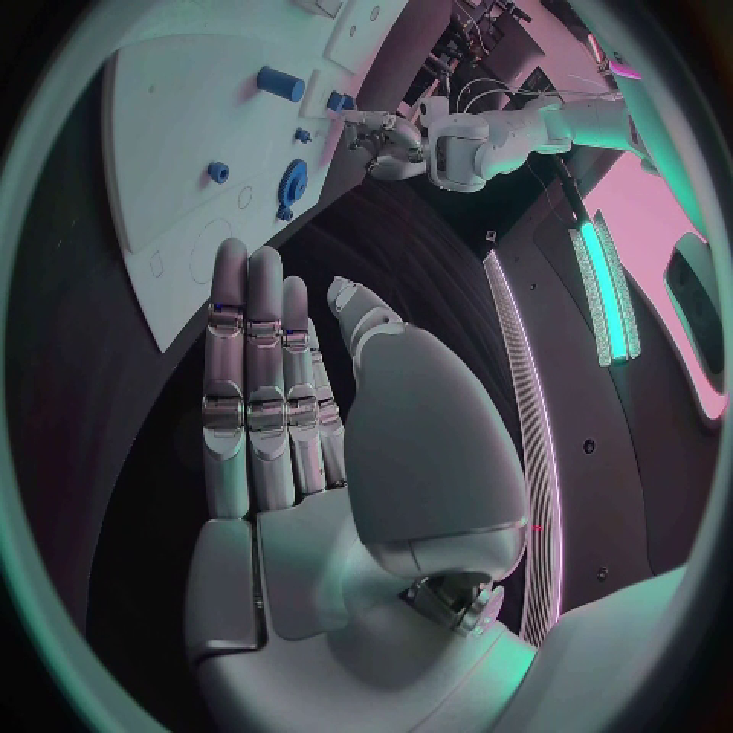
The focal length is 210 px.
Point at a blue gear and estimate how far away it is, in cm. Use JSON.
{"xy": [293, 182], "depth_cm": 23.8}
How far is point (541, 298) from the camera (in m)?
1.756
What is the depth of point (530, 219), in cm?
218.9
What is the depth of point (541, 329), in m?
1.632
